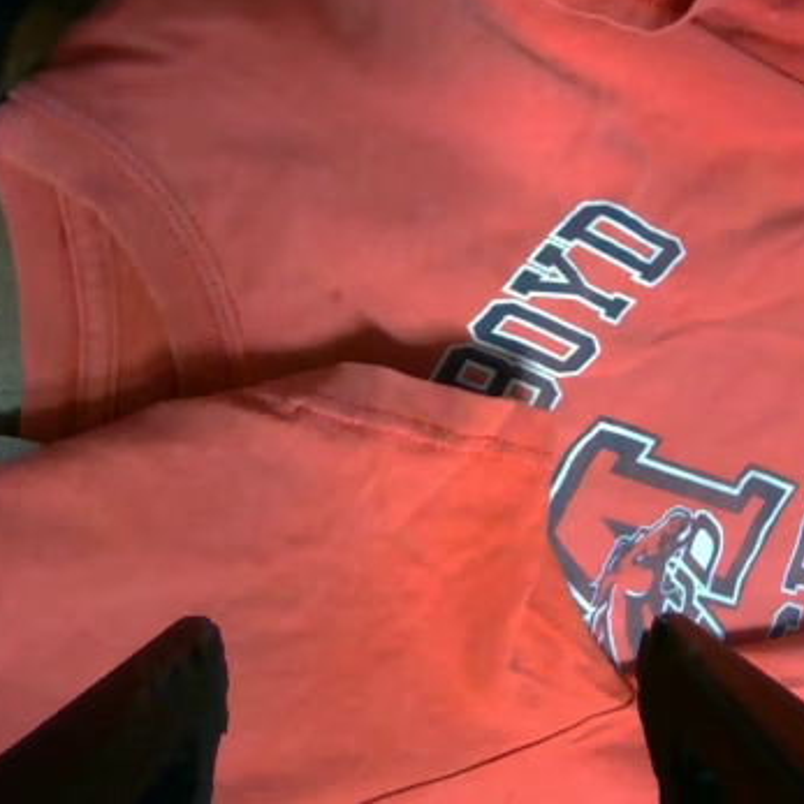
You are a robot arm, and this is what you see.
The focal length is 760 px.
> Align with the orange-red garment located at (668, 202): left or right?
Easy: right.
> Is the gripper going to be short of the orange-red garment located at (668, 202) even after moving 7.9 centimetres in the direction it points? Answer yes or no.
yes
